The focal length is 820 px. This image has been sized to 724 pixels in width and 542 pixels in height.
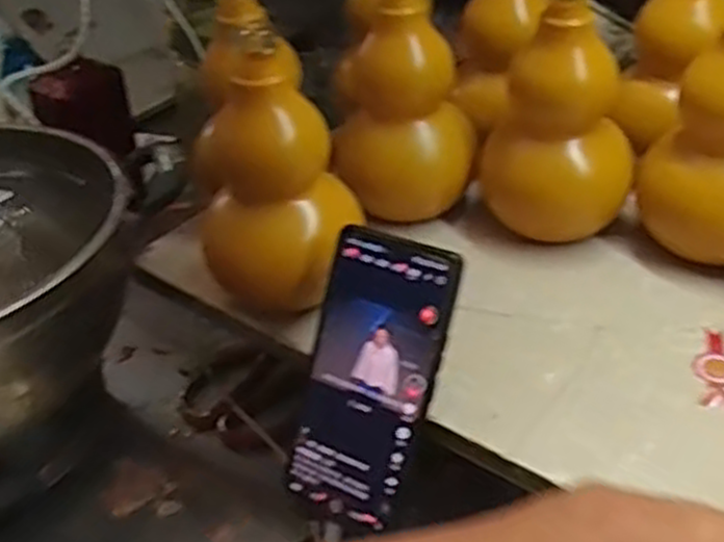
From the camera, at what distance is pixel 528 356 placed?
1.571ft

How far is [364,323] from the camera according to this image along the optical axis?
1.491ft

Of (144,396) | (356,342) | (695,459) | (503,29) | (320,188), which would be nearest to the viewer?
(695,459)

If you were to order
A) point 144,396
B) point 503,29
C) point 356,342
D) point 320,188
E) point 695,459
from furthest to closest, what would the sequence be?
point 144,396, point 503,29, point 320,188, point 356,342, point 695,459

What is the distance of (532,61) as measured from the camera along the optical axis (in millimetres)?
503

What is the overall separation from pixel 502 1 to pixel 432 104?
0.335ft

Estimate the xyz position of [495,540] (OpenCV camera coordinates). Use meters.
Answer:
(0.041, 0.083, 0.256)

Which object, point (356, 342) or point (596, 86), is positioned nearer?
point (356, 342)

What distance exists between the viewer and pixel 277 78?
0.461 meters

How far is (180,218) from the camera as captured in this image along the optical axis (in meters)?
0.619

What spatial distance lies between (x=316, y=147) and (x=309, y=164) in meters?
0.011

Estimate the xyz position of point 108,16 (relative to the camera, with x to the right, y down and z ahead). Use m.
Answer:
(-0.324, -0.326, 1.049)

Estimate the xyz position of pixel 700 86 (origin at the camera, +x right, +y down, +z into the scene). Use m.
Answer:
(0.202, -0.110, 0.488)

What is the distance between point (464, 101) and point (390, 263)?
9.01 inches

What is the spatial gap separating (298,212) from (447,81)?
0.497 feet

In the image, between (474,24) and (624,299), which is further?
(474,24)

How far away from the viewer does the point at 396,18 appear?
52.7cm

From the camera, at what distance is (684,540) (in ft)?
0.810

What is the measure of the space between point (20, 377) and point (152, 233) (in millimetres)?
153

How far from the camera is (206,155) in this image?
53.4 centimetres

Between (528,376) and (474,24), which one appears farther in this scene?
(474,24)

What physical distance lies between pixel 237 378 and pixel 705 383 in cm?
36.5

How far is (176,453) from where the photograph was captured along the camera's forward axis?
61.8 centimetres
